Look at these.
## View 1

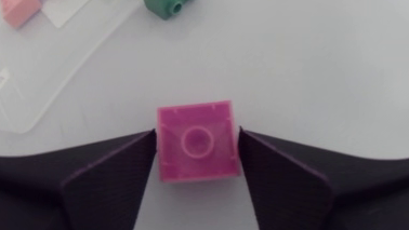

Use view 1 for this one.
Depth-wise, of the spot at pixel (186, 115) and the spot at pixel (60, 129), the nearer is the spot at pixel (186, 115).
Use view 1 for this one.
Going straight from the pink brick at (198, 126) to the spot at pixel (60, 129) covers 88 mm.
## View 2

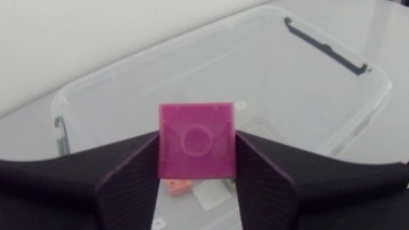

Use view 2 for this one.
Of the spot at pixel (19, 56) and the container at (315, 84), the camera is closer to the container at (315, 84).
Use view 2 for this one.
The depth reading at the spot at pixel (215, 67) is 303 mm.
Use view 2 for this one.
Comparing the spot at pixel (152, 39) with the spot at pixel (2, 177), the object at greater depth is the spot at pixel (152, 39).
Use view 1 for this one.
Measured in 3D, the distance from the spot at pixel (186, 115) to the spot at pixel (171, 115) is 6 mm.
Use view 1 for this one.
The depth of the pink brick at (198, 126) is 97 mm.
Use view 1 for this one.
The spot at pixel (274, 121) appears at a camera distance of 121 mm.
